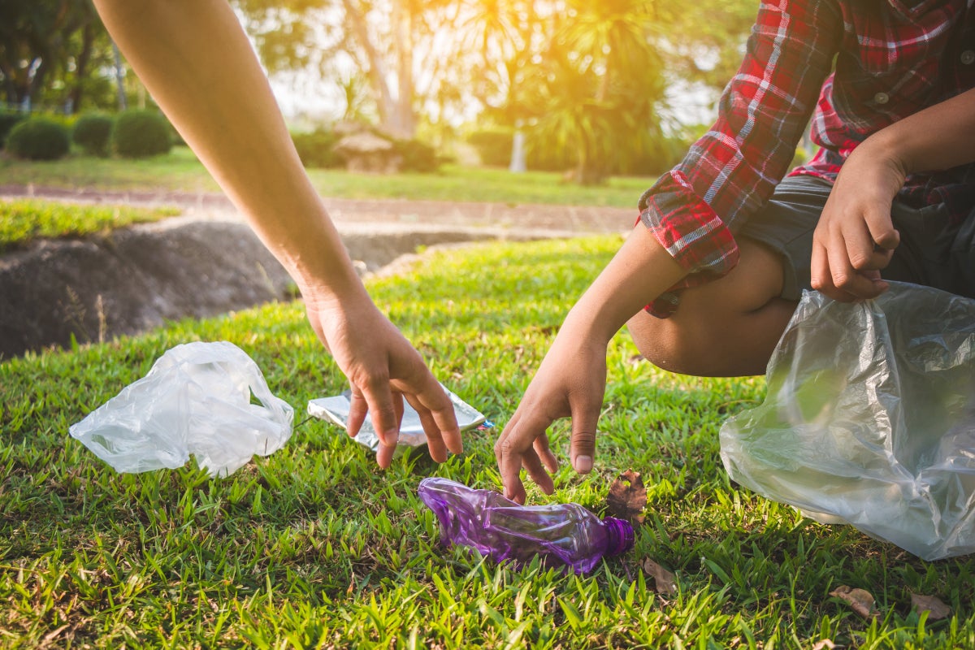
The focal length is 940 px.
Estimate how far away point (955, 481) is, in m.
0.833
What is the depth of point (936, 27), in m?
0.919
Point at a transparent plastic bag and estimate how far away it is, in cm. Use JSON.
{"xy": [189, 413], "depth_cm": 104.7}
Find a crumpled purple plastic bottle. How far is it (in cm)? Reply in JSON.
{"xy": [522, 527], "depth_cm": 87.7}
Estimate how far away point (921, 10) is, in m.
0.919
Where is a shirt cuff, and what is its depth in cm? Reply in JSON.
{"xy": [689, 229], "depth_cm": 87.4}
